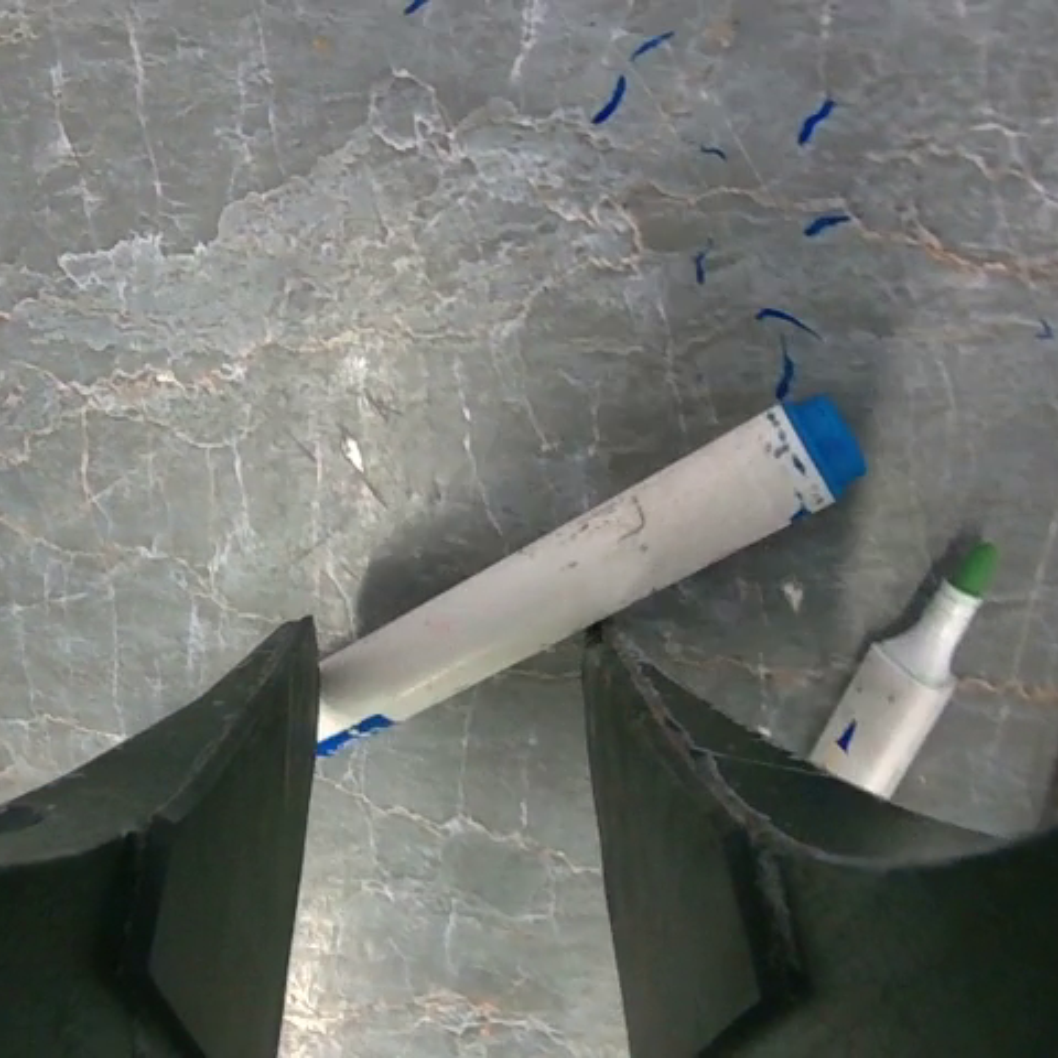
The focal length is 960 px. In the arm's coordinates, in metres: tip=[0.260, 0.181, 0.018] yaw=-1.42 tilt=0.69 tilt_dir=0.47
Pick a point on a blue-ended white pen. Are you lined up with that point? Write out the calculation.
Blue-ended white pen: at (594, 563)
Where the gripper would land if lowered vertically: (452, 639)
Offset right in the picture ≈ 0.021 m
Offset up in the picture ≈ 0.014 m
Picture right, in the arm's axes = (cos(yaw), sin(yaw)) = (cos(-1.42), sin(-1.42)) = (0.150, -0.989)
Picture up, in the arm's axes = (-sin(yaw), cos(yaw)) = (0.989, 0.150)
Move = offset right × picture right + offset up × picture up = 0.021 × (0.150, -0.989) + 0.014 × (0.989, 0.150) = (0.017, -0.019) m
Goal = tip + move = (0.260, 0.181) + (0.017, -0.019) = (0.277, 0.162) m
Distance to move = √(0.017² + (-0.019)²) = 0.025 m
Lined up (within 0.02 m)? 0.025 ≥ 0.02, so no
